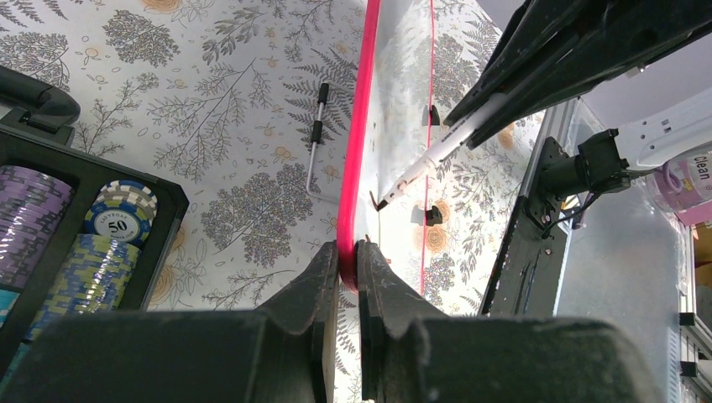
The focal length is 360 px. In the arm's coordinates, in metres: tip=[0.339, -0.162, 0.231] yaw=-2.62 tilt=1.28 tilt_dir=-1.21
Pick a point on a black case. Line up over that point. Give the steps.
Black case: at (30, 150)
Where the gripper would land: (238, 300)
Gap right in the image ≈ -0.157 m
Gap up in the image ≈ 0.082 m
Image right, in the arm's axes = (cos(yaw), sin(yaw)) = (cos(-2.62), sin(-2.62)) = (-0.867, -0.498)
Image up, in the arm's axes = (-sin(yaw), cos(yaw)) = (0.498, -0.867)
Move = gap right × image right + gap up × image up = -0.157 × (-0.867, -0.498) + 0.082 × (0.498, -0.867) = (0.177, 0.007) m
Target = tip + move = (0.339, -0.162) + (0.177, 0.007) = (0.516, -0.155) m
Length of the move = √(0.177² + 0.007²) = 0.177 m
Lined up before the move (within 0.02 m)? 0.177 ≥ 0.02, so no
